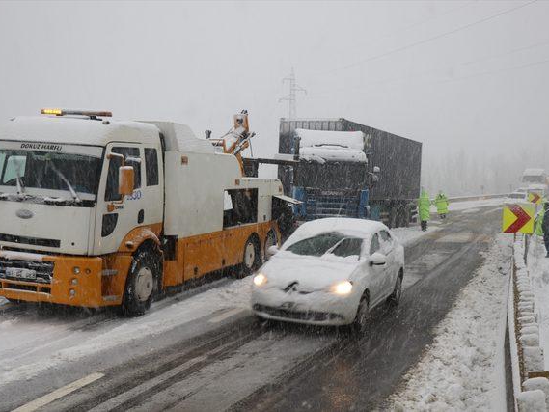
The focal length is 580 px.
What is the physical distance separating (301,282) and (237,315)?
166 centimetres

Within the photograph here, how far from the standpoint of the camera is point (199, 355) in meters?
7.25

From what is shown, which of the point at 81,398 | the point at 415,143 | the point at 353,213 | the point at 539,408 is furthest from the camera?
the point at 415,143

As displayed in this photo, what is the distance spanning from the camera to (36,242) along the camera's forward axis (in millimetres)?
8177

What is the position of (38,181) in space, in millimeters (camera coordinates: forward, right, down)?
(8325, -3431, -350)

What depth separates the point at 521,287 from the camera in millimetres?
8570

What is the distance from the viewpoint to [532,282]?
13561 millimetres

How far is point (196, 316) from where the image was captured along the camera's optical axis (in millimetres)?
9141

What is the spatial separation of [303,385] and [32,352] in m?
3.40

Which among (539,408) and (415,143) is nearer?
(539,408)

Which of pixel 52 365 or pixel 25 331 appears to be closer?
pixel 52 365

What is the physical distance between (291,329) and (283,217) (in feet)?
20.9

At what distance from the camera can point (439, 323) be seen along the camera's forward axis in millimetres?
9276

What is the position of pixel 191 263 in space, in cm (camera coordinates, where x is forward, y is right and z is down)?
(1039, -150, 105)

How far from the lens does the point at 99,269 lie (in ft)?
26.8

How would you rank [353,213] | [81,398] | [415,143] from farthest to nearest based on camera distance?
[415,143] > [353,213] > [81,398]

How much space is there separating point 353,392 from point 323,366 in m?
0.85

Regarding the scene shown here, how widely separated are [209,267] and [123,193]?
11.0 ft

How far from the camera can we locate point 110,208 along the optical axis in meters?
8.39

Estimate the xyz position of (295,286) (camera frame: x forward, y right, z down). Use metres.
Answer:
(8.19, 0.30, 1.14)

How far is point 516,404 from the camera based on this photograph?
4669 millimetres

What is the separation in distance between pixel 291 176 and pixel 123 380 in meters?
13.9

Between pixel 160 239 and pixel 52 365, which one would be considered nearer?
pixel 52 365
